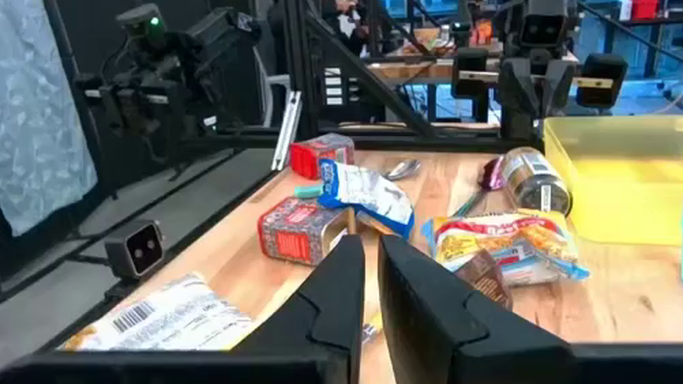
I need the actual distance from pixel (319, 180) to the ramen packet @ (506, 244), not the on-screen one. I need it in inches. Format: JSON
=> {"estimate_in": 13.8}
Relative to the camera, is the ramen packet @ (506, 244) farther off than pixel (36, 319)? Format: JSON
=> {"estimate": false}
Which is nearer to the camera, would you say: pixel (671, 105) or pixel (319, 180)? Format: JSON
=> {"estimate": "pixel (319, 180)"}
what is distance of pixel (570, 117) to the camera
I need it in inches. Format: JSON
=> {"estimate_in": 25.6}
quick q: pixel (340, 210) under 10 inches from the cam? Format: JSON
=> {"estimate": false}
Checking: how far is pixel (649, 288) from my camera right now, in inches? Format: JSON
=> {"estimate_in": 14.7}
